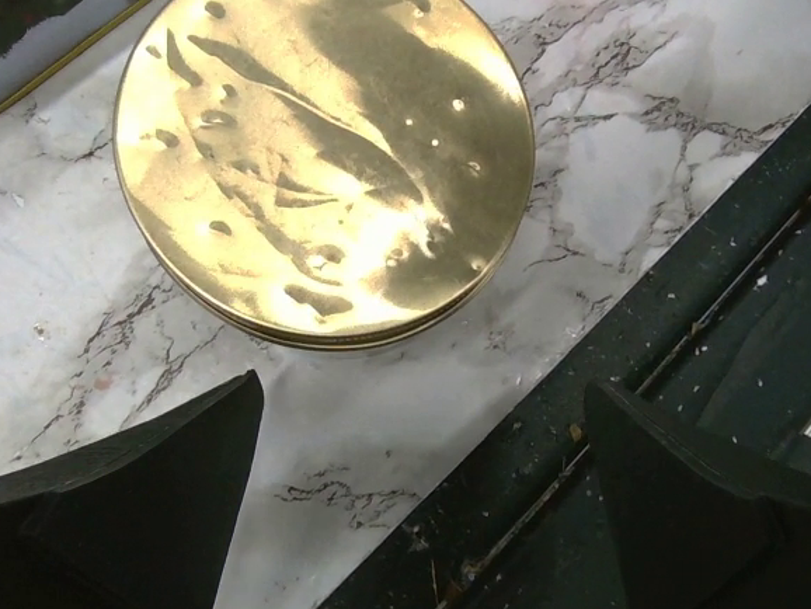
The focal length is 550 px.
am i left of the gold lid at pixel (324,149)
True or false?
false

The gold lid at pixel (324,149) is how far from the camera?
108mm

